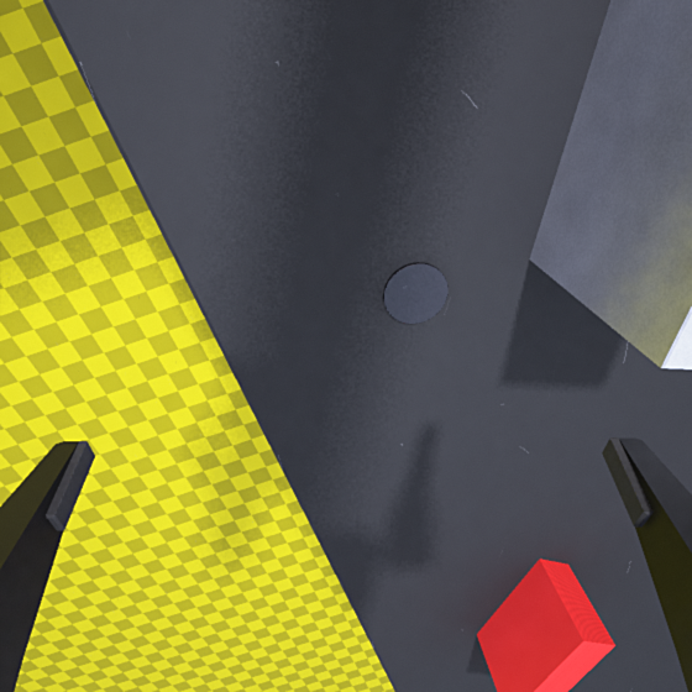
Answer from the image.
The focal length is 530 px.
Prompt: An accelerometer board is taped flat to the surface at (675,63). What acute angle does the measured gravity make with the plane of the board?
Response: 0 degrees

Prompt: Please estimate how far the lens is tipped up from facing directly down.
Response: 31 degrees

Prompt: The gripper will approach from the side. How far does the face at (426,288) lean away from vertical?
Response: 90 degrees

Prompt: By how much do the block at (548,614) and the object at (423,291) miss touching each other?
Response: 6.9 inches

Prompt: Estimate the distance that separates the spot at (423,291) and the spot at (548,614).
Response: 7.8 inches

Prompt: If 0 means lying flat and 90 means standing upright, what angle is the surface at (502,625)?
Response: 90 degrees

